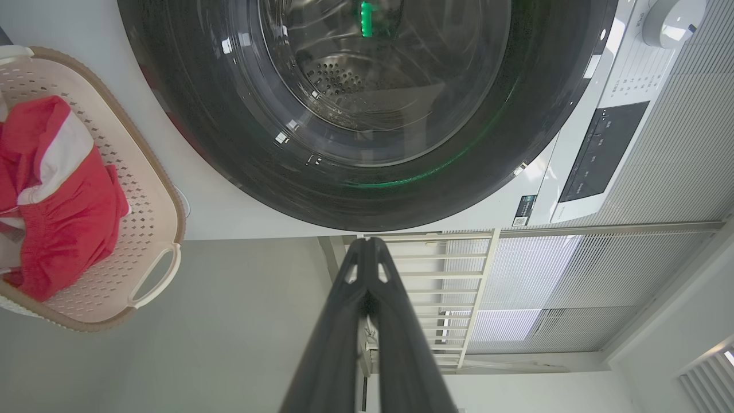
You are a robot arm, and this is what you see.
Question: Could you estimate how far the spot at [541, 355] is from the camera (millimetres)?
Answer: Looks like 2599 mm.

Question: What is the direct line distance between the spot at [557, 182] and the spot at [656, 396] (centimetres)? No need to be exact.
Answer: Just about 293 cm.

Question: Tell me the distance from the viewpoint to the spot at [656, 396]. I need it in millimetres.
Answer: About 2009 mm.

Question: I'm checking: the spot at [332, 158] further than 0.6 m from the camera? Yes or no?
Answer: No.

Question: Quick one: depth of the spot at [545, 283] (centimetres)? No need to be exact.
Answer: Roughly 202 cm.

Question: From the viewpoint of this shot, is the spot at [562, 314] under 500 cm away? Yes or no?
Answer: Yes.

